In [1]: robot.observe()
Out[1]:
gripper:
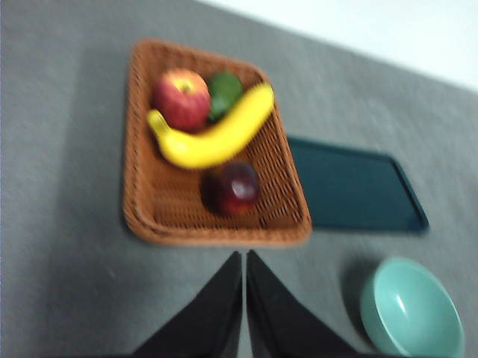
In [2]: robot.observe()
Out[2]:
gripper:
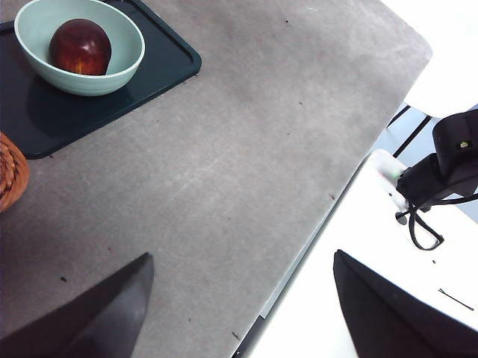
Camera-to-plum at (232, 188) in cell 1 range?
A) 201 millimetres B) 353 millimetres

B)

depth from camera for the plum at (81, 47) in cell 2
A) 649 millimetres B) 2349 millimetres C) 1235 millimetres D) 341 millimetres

D)

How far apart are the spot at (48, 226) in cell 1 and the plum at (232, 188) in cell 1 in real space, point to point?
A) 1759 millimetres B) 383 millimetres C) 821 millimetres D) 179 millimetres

D)

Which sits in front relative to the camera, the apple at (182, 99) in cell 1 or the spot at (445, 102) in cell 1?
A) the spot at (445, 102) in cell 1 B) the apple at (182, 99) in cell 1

B)

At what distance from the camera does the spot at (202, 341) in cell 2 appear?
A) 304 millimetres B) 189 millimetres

A)

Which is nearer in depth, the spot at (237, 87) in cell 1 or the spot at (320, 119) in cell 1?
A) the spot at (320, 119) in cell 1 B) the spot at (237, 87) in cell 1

B)

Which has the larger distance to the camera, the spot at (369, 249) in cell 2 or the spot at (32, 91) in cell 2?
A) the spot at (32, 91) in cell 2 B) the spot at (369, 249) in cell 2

B)

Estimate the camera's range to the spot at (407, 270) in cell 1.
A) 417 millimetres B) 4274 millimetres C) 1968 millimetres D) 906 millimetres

A)

